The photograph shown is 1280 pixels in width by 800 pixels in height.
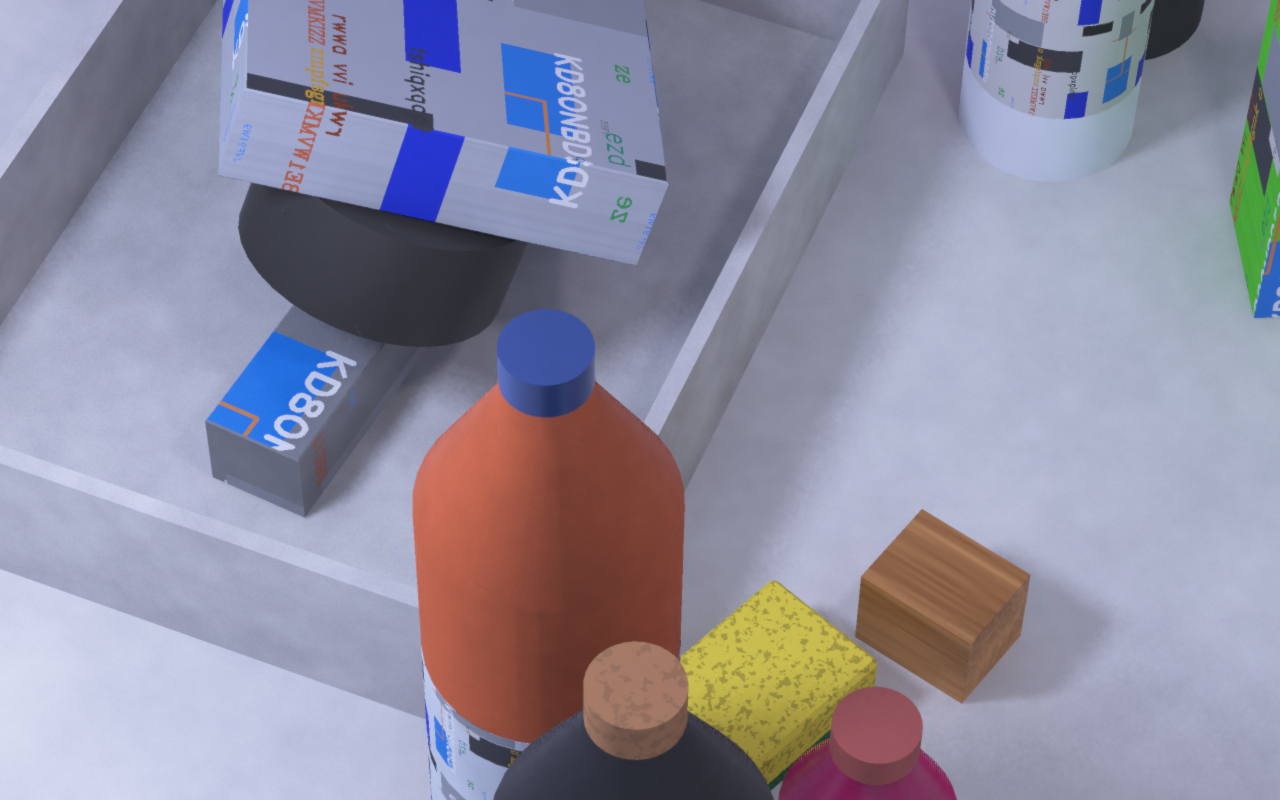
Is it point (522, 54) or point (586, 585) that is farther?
point (522, 54)

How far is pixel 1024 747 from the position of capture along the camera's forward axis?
140.4 centimetres

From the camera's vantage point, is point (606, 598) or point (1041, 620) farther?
point (1041, 620)

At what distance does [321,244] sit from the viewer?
55.33 inches

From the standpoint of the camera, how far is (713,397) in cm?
147.3

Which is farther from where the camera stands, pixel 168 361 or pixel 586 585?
pixel 168 361

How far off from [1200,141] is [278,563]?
18.70 inches

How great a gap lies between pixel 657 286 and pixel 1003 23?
0.180 meters

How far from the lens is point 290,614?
139.0 cm

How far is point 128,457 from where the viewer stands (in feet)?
4.860

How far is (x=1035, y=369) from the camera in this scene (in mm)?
1517

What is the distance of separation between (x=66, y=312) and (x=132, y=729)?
0.208m

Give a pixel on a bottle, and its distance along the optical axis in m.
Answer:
(537, 551), 1.150 m

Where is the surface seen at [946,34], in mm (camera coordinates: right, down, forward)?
(136, -162, 1634)

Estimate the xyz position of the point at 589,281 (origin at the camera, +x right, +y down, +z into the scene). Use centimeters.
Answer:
(-2.1, -5.0, 154.0)

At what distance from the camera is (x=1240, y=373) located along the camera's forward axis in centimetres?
151.7

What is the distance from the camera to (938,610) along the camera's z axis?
4.569ft

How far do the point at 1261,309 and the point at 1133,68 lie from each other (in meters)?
0.115
